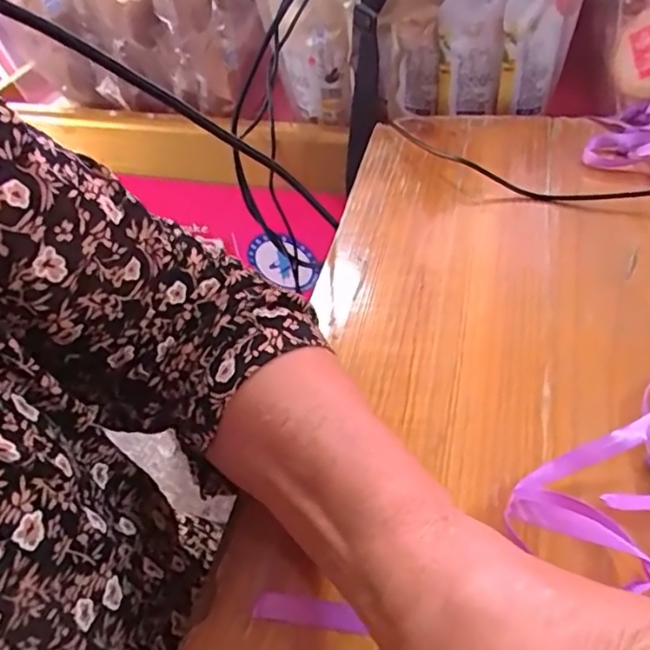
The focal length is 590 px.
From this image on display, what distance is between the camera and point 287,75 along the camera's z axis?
1.884ft

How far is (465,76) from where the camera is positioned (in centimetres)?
52.1

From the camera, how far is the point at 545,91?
1.766 feet

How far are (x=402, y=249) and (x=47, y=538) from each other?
0.261m

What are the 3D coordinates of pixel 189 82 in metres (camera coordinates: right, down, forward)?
(-0.135, -0.243, 0.605)

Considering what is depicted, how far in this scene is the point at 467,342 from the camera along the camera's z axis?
1.067 feet

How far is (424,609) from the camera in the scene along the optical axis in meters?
0.141

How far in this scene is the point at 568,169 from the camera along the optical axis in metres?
0.434

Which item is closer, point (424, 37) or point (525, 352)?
point (525, 352)

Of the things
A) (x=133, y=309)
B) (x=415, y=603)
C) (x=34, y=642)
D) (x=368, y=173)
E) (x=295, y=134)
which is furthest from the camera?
(x=295, y=134)

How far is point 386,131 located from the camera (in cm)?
50.3

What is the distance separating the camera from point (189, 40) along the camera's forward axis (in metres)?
0.574

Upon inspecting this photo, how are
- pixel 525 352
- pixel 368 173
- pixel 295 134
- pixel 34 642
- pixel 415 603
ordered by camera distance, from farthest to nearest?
1. pixel 295 134
2. pixel 368 173
3. pixel 525 352
4. pixel 34 642
5. pixel 415 603

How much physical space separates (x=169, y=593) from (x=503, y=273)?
0.260m

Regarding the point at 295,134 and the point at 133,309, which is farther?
the point at 295,134

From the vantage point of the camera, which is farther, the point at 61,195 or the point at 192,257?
the point at 192,257

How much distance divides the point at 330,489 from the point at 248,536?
96 millimetres

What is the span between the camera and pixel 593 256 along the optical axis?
1.200 ft

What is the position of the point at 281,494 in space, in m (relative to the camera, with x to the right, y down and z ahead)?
(-0.015, 0.062, 0.219)

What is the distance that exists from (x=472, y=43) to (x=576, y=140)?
138mm

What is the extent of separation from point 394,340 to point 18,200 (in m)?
0.196

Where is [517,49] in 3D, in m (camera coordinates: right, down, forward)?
(0.166, -0.237, 0.501)

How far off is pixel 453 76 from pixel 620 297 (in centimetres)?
28.7
